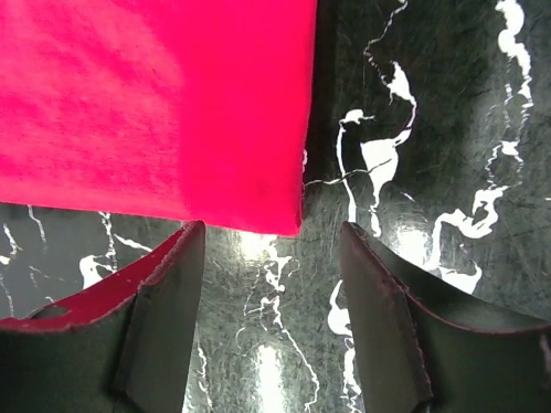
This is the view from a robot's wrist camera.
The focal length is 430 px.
the crimson cloth @ 115,55 forward offset from the jaw tips along the approach axis: 0.063 metres.
the crimson cloth @ 115,55 side relative to gripper (left/right): Left.
